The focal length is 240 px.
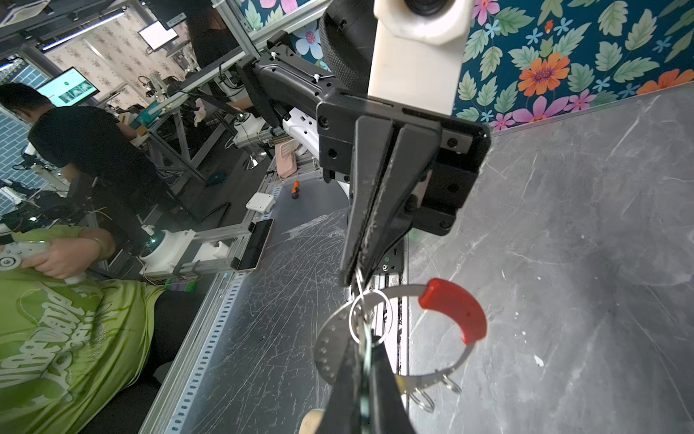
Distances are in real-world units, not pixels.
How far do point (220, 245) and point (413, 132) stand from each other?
2.705ft

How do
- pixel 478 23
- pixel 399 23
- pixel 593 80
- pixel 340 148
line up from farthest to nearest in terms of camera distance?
pixel 593 80
pixel 478 23
pixel 340 148
pixel 399 23

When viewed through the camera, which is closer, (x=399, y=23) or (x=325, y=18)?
(x=399, y=23)

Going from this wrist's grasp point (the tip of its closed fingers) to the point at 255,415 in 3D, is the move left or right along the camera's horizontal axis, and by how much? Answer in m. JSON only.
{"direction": "left", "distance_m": 0.199}

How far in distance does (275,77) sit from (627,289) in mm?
572

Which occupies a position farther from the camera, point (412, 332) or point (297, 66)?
point (412, 332)

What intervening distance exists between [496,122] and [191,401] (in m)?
0.98

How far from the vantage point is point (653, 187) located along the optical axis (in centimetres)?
41.8

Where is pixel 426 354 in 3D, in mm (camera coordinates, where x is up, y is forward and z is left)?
(-226, 406, -104)

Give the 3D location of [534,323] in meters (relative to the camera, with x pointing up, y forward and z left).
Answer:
(-0.164, 0.374, -0.260)

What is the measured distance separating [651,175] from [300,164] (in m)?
0.90

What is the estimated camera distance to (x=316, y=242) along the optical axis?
646 millimetres

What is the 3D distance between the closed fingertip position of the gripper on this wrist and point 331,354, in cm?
3.0

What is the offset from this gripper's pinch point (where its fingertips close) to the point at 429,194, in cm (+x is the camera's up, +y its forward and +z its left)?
(6.0, 6.5, -4.4)

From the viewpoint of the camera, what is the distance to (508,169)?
0.56 meters

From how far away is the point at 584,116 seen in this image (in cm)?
55.9

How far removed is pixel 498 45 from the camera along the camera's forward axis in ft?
1.83

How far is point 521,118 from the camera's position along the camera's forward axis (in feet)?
2.21

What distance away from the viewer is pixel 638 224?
1.294ft

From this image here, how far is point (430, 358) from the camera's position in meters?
0.40

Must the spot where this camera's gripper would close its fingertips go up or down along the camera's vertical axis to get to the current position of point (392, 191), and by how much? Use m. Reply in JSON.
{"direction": "up", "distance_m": 0.058}

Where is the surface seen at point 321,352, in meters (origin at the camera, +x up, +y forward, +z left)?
(-0.065, 0.118, 0.020)

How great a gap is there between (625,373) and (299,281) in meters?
0.56

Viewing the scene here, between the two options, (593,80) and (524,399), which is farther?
(593,80)

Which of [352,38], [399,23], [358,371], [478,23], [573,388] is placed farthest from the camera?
[478,23]

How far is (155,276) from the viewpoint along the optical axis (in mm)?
808

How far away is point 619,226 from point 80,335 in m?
1.25
